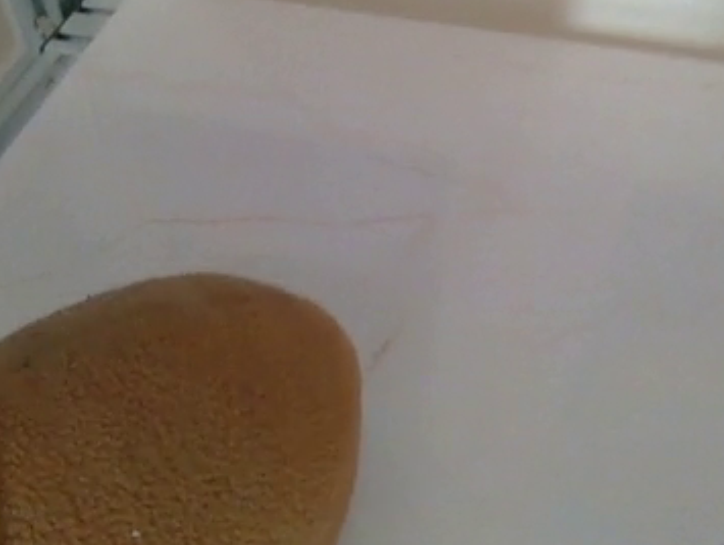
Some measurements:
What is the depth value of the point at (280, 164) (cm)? That's 37.9cm.
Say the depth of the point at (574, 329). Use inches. Close to 12.7in.
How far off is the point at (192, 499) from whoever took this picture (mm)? It's about 183mm away.
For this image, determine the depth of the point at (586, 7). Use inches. It's roughly 17.4in from the lens.
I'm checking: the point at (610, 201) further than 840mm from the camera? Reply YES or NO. NO
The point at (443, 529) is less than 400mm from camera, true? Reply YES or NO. YES
